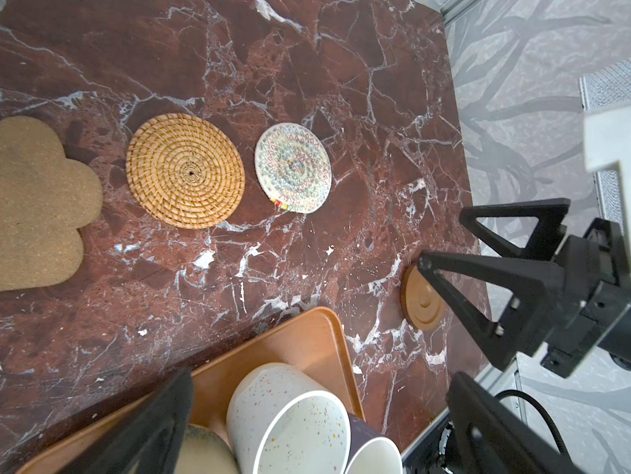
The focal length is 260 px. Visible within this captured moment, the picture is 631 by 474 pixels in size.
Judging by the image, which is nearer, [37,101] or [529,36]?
[37,101]

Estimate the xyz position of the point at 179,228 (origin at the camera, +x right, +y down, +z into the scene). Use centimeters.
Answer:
(-13.2, -0.7, 26.1)

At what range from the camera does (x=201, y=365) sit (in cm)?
26.4

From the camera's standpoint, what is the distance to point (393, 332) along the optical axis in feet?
1.357

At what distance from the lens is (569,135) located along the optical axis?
1.606ft

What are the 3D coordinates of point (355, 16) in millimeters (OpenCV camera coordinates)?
(64, -323, 415)

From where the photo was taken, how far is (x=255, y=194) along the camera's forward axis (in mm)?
306

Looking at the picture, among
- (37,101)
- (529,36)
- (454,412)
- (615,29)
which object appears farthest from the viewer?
(529,36)

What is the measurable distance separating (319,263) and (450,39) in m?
0.631

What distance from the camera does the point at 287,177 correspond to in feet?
1.057

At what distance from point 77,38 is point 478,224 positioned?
1.271 ft

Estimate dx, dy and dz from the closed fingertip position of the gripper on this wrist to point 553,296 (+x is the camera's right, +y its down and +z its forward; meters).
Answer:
(0.119, -0.023, 0.037)

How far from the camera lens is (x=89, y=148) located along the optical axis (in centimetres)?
22.8

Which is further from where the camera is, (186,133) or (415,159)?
(415,159)

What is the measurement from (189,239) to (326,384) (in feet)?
0.756

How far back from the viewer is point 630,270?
140 millimetres

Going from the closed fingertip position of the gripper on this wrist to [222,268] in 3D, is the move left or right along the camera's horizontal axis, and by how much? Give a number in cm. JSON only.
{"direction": "left", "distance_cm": 9.8}

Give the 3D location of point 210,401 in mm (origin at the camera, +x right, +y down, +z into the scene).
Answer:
(-103, 150, 263)

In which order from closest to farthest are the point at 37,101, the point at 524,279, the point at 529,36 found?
the point at 524,279 → the point at 37,101 → the point at 529,36

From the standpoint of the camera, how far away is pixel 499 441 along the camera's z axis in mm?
67

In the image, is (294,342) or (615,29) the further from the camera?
(615,29)

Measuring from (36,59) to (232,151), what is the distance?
159 millimetres

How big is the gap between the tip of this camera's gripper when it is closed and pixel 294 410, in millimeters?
242

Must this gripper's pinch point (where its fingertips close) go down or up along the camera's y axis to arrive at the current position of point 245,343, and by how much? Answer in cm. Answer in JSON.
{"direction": "down", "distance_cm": 5.3}

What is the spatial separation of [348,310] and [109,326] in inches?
10.35

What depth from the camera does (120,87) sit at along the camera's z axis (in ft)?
0.795

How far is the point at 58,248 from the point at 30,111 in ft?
0.333
